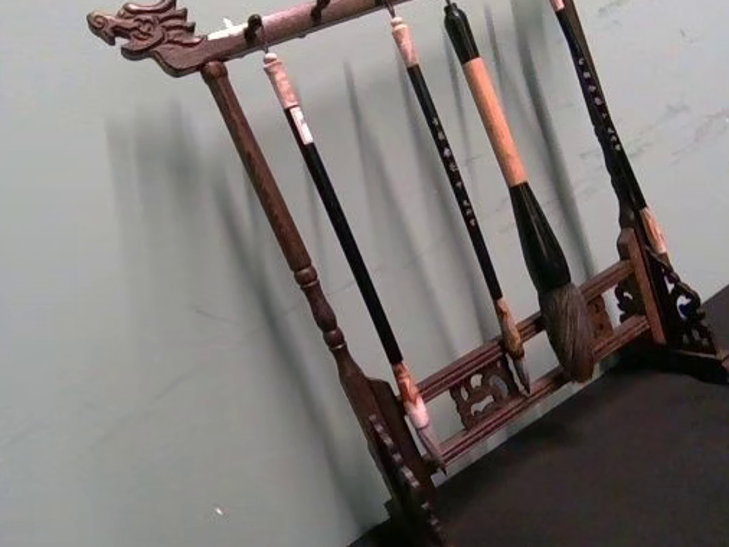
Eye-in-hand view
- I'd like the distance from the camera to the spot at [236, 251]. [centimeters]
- The camera is 36.3 cm from the spot at [236, 251].
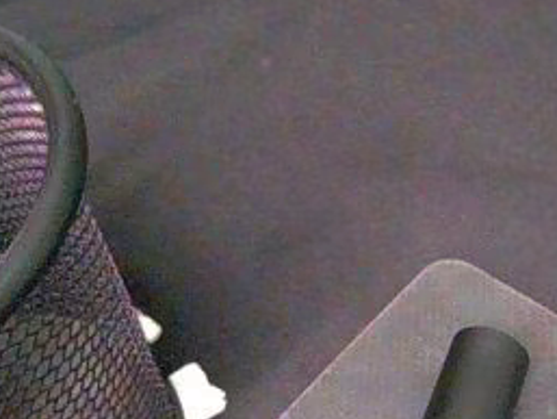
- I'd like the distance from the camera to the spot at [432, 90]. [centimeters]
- The camera is 27.7 cm from the spot at [432, 90].
